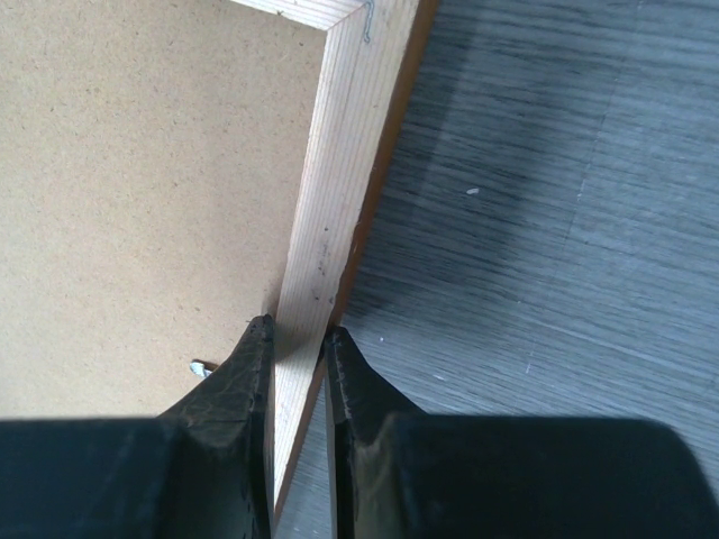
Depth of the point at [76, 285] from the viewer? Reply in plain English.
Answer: It's roughly 17.6 cm from the lens.
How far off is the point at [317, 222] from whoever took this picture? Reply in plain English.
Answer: I'd say 12.5 cm.
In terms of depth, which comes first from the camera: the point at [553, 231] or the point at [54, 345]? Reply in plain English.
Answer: The point at [553, 231], I think.
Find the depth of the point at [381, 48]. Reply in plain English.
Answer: Roughly 9.8 cm from the viewpoint.
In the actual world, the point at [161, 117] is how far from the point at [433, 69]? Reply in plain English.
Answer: Roughly 7.0 cm in a straight line.
